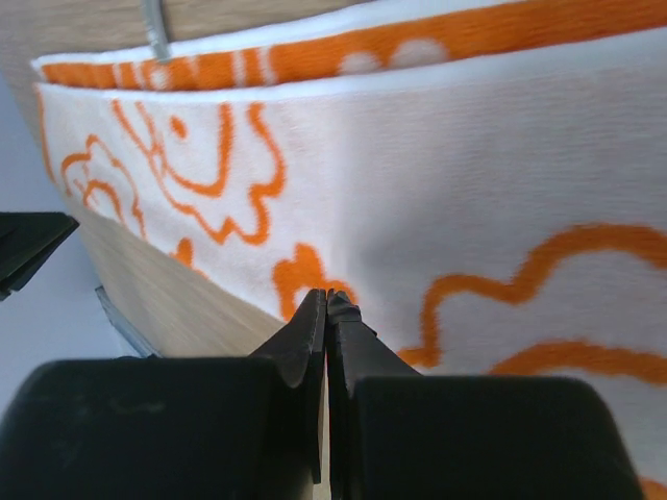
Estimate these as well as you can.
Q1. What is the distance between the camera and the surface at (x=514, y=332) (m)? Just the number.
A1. 0.128

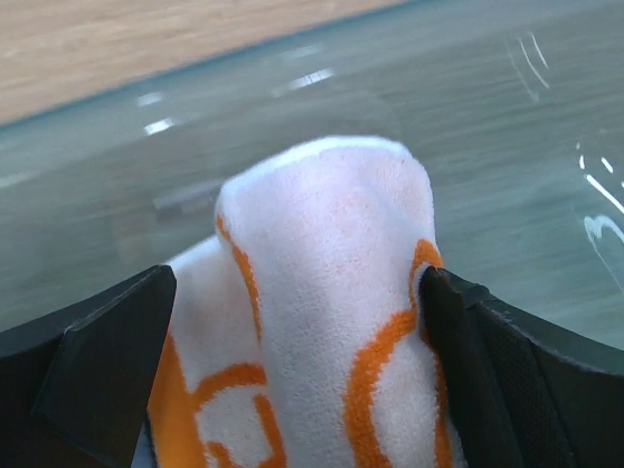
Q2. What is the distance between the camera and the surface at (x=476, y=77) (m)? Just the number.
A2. 0.209

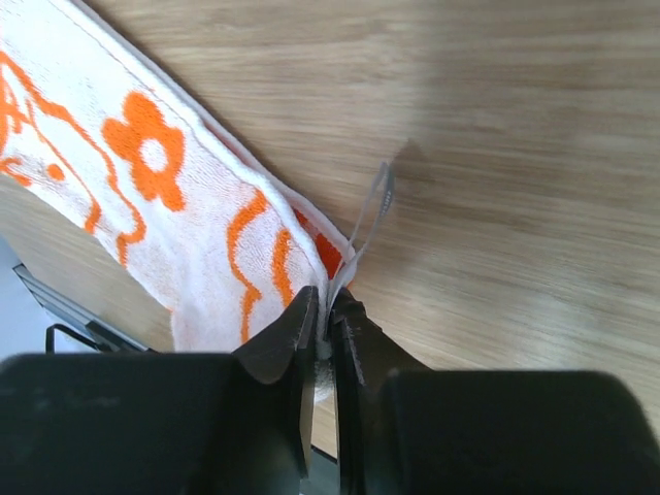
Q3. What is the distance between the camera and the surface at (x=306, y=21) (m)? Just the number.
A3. 0.114

